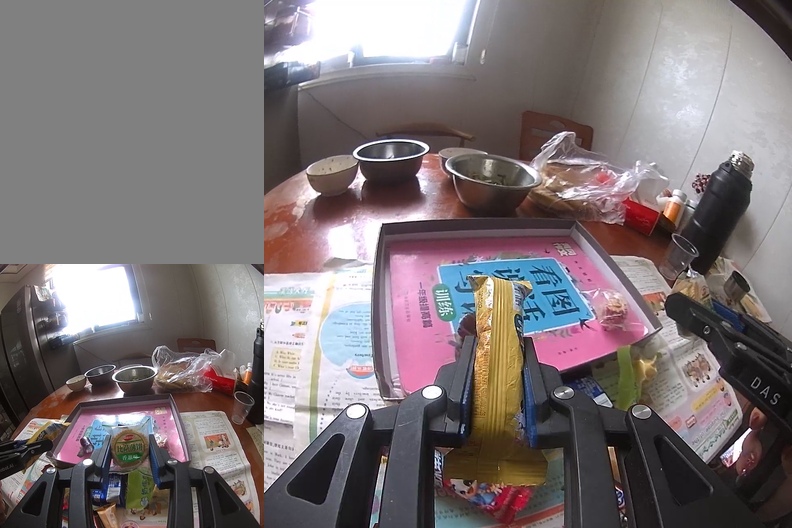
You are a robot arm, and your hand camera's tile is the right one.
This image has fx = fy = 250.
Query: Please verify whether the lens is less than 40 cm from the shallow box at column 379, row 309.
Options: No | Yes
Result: Yes
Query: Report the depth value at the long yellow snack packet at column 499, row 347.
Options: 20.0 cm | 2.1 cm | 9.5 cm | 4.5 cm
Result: 9.5 cm
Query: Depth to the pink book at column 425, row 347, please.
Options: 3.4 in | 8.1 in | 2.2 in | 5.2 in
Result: 8.1 in
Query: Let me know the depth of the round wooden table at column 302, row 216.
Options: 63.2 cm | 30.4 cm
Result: 30.4 cm
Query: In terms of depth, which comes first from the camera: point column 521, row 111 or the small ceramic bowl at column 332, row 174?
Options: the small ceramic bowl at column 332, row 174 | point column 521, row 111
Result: the small ceramic bowl at column 332, row 174
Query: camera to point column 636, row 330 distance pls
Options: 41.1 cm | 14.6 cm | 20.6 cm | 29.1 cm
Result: 29.1 cm
